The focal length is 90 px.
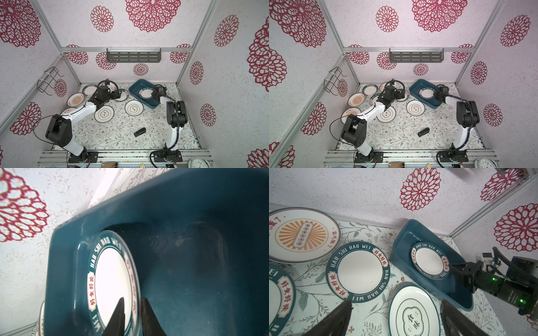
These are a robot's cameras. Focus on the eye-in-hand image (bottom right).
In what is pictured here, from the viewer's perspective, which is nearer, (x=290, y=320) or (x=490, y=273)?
(x=290, y=320)

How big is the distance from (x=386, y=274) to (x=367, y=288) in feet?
0.232

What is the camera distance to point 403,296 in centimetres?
31.0

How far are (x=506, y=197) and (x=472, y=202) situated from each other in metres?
0.158

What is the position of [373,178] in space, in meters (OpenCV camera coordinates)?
(-0.074, -0.228, 0.312)

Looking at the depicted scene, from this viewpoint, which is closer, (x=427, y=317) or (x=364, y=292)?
(x=364, y=292)

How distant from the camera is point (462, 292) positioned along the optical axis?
384mm

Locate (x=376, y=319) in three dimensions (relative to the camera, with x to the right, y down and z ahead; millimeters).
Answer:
(-50, 172, 252)

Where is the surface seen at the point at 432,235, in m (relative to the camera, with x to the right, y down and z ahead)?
(0.182, -0.071, 0.455)

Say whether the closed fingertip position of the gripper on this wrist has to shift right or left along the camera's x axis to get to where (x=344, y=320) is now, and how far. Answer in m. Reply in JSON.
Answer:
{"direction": "left", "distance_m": 0.043}

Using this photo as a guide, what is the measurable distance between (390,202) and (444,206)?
0.976 ft

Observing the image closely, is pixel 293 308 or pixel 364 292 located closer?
pixel 293 308

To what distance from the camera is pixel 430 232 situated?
0.451 metres

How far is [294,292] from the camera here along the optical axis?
0.197 meters

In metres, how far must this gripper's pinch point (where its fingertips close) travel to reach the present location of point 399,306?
0.227

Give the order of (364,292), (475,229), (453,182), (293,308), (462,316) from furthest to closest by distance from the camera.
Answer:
(475,229), (453,182), (364,292), (293,308), (462,316)

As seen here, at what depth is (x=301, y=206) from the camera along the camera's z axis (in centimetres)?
32.5

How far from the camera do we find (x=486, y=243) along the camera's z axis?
56.6 centimetres

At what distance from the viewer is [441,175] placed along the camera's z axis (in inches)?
14.01

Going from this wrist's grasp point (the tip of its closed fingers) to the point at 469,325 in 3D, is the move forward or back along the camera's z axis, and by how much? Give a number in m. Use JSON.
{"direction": "back", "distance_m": 0.034}

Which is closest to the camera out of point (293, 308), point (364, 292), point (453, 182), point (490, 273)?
point (293, 308)

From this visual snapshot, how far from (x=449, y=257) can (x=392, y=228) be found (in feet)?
1.069

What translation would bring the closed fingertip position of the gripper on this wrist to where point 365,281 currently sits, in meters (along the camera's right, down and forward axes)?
(-0.090, 0.034, 0.191)

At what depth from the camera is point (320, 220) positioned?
12.21 inches

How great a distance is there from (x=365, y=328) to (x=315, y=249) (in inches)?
9.54

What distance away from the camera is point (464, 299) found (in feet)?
1.187

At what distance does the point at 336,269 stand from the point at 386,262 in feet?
0.502
